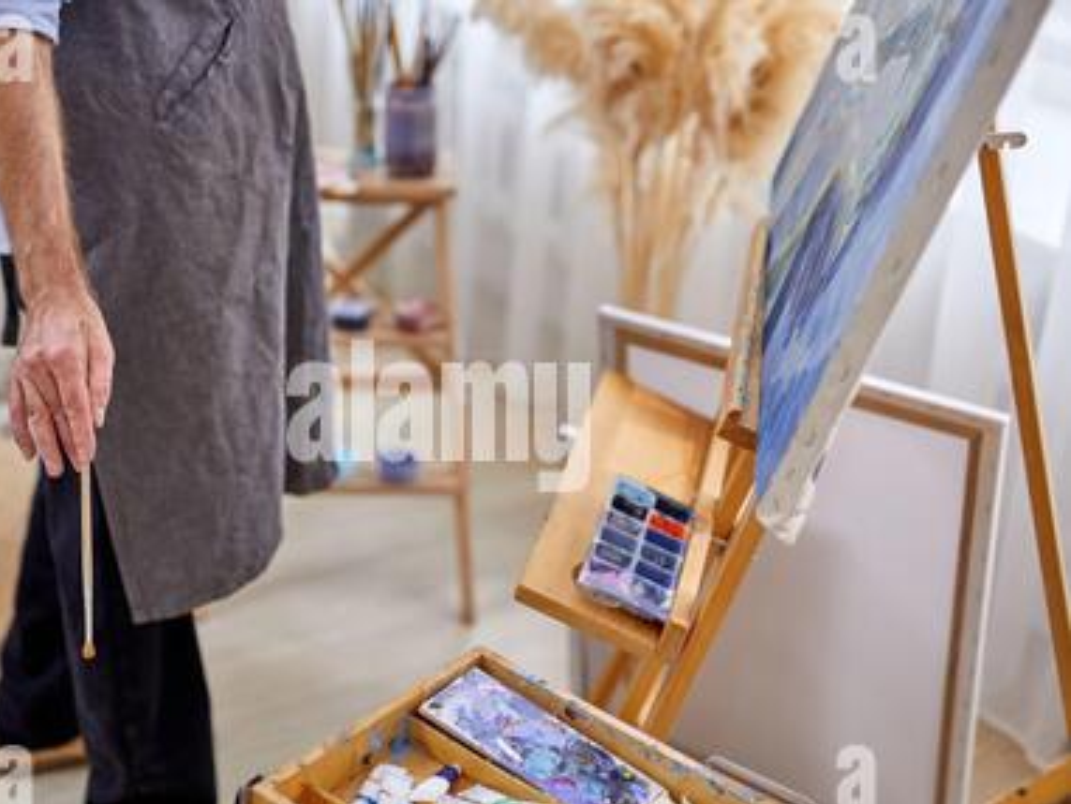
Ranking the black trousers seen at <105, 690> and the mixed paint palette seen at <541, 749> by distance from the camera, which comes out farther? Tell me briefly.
The black trousers lies farther out.

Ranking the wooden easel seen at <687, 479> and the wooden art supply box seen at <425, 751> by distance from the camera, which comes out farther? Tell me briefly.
The wooden easel lies farther out.

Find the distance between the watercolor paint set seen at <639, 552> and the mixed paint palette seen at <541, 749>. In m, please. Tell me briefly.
Around 0.28 m, point to point.

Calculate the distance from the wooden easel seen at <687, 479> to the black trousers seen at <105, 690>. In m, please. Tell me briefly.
Around 0.65 m.

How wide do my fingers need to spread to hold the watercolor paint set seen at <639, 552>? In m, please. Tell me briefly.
Just about 0.08 m.

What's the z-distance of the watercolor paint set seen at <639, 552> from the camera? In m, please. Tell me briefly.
That's 2.15 m.

